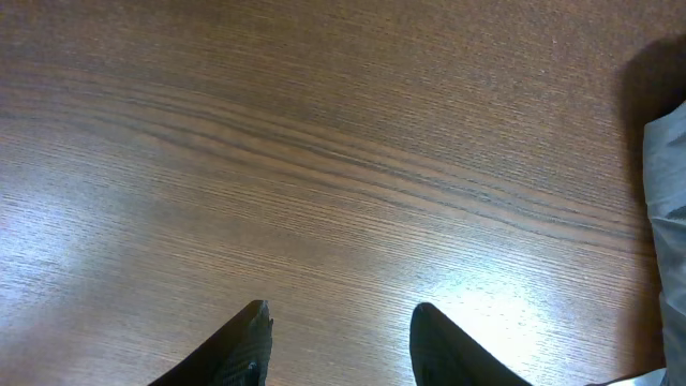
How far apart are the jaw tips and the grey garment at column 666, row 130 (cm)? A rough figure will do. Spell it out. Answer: twenty-two centimetres
